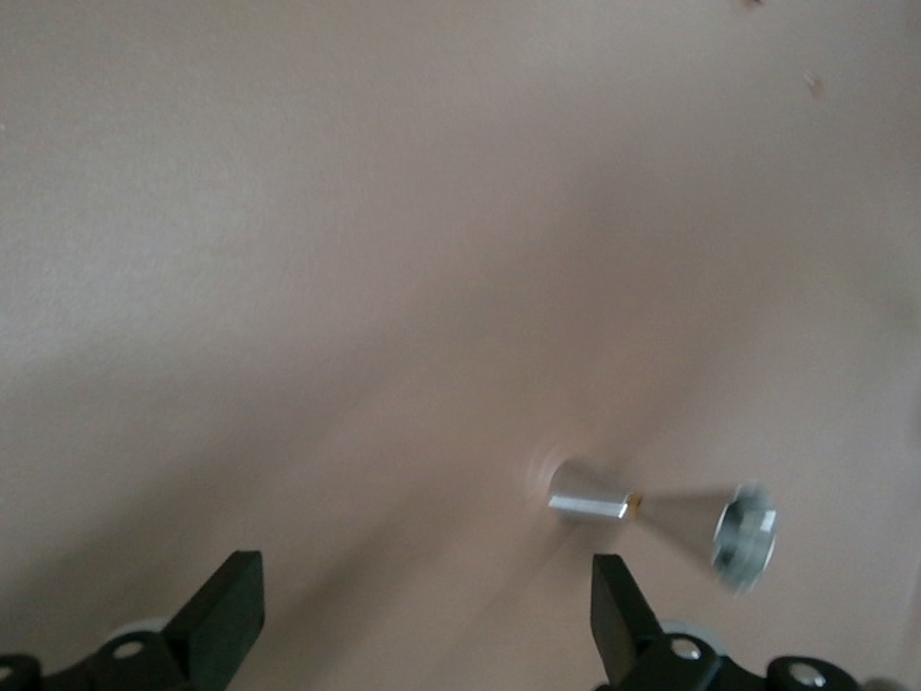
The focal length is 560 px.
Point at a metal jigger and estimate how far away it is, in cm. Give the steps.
Position in the image: (661, 516)
Opposite edges: (568, 460), (774, 550)
Size in the image = sqrt((774 - 568)**2 + (550 - 460)**2) = 225 px
Physical size ~ 12.2 cm
Depth = focal length * physical size / size in the image = 560 * 12.2 / 225 = 30.4 cm
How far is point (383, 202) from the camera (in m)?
0.279
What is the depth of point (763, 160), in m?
0.472
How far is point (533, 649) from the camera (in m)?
0.323
